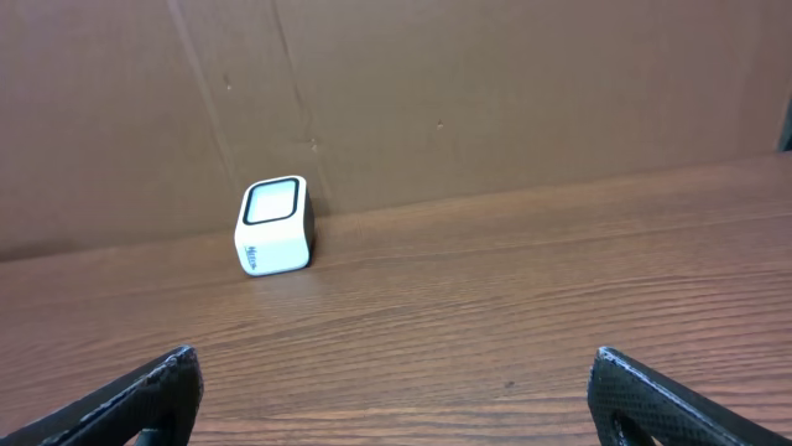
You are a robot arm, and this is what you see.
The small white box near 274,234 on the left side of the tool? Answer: Yes.
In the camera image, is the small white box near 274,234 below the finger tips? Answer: No.
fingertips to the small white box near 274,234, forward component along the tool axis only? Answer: 14.5 inches forward.
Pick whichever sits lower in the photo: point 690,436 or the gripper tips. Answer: Point 690,436.
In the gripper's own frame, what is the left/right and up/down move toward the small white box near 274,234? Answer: 5.8 inches left / 5.8 inches down.
